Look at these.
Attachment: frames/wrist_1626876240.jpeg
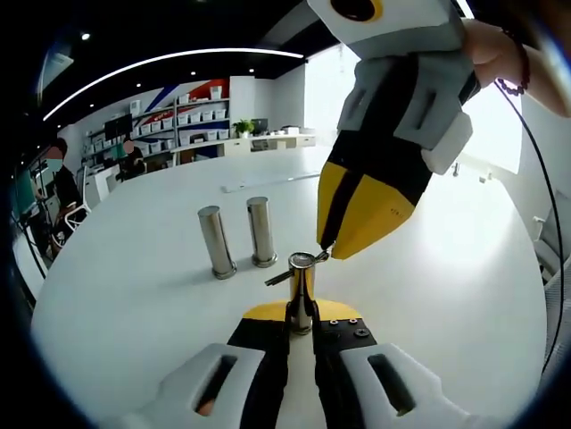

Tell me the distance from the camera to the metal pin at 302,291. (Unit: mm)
93

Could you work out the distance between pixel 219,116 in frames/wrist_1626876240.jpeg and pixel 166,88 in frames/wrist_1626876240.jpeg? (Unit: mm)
1861

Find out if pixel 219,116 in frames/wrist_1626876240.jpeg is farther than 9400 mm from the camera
No

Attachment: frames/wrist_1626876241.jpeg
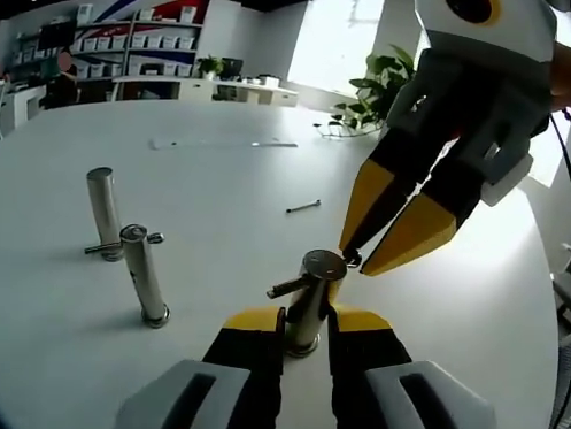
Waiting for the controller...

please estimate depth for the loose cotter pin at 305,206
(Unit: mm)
276

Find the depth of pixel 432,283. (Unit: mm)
196

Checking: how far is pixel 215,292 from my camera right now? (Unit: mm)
152

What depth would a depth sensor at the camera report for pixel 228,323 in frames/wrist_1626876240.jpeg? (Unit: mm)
118

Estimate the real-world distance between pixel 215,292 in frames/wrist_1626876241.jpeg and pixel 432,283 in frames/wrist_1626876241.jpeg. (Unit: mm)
191

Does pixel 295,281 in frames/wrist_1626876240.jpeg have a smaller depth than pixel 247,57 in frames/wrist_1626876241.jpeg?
Yes

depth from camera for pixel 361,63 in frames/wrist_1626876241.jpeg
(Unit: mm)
2709

